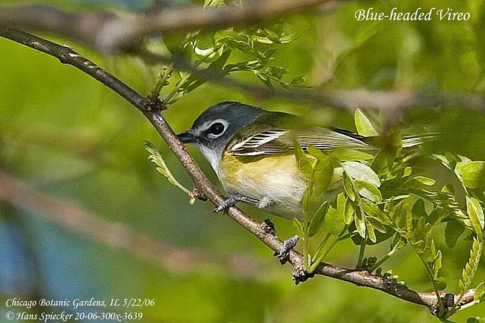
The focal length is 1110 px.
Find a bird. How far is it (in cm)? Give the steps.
Position in the image: (268, 154)
Opposite edges: (179, 139), (421, 143)
Apparent span = sqrt((421 - 179)^2 + (143 - 139)^2) = 242 px
Real span: about 12.2 cm
Depth = focal length * real span / apparent span = 1110 * 12.2 / 242 = 56.0 cm
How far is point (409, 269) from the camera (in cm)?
44.5
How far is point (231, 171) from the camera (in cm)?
57.3
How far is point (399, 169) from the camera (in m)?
0.367
